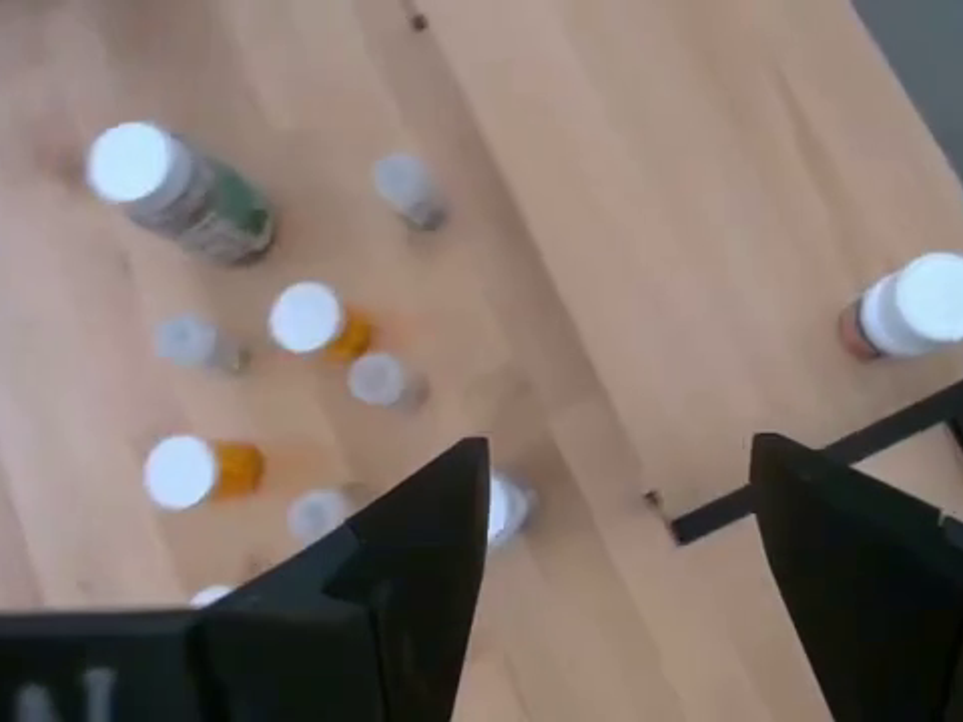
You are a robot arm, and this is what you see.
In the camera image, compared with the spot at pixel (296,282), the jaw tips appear lower.
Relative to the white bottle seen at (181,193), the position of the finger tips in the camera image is lower.
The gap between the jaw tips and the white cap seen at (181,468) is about 37.5 cm.
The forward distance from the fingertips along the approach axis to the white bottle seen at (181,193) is 29.5 cm.
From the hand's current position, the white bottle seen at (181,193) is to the left.
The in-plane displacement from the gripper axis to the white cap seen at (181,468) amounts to 24.3 cm left and 14.3 cm down.
